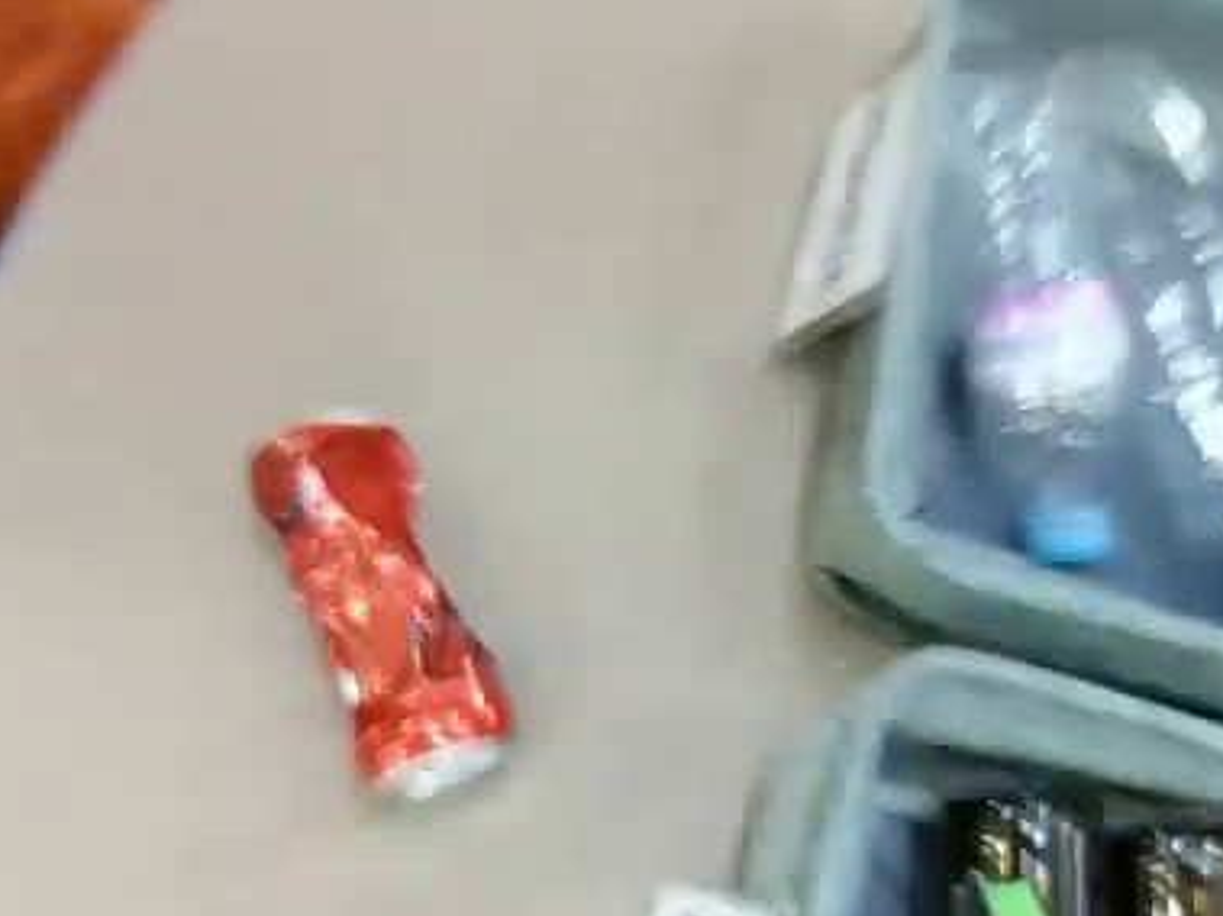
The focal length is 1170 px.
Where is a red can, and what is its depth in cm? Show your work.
Position in the image: (340, 478)
Edges: (312, 423), (454, 784)
Size in the image = √((454 - 312)² + (784 - 423)²) = 388 px
Physical size ≈ 12.3 cm
Depth = focal length × physical size / size in the image = 1170 × 12.3 / 388 = 37.1 cm
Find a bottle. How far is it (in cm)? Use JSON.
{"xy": [1050, 343], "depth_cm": 37.4}
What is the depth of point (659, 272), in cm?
43.9
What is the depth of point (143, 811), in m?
0.375
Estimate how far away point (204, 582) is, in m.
0.396
